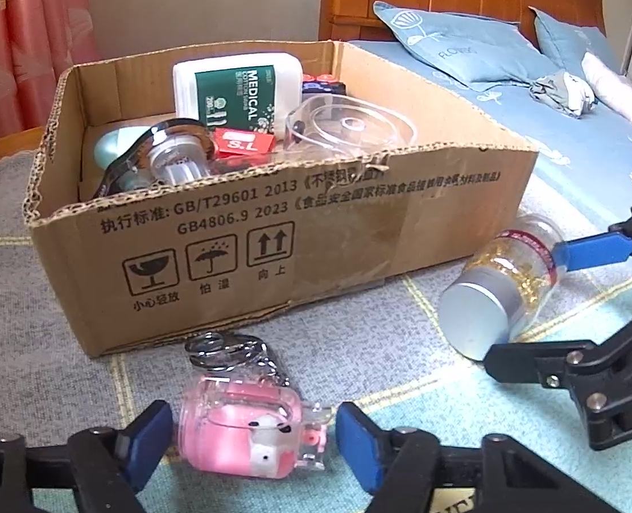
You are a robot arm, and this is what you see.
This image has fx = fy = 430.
Question: Say whether the surface at [391, 5] sits closer to the lens than the surface at [480, 231] does.
A. No B. Yes
Answer: A

Question: What distance is the surface at [379, 442] from the camera at?
A. 28 centimetres B. 10 centimetres C. 17 centimetres
Answer: B

Question: Give the depth of the surface at [602, 318] relative to the camera.
A. 23 centimetres B. 39 centimetres
Answer: A

Question: Please report the distance between the lens and the surface at [79, 16].
A. 157 centimetres B. 72 centimetres
Answer: B

Question: Depth-wise, the surface at [58, 397] or the surface at [74, 235]: which comes first?
A. the surface at [58, 397] B. the surface at [74, 235]
Answer: B

Question: The surface at [58, 397] to the surface at [602, 318], how far?
A. 47 centimetres B. 69 centimetres C. 102 centimetres D. 32 centimetres
Answer: D

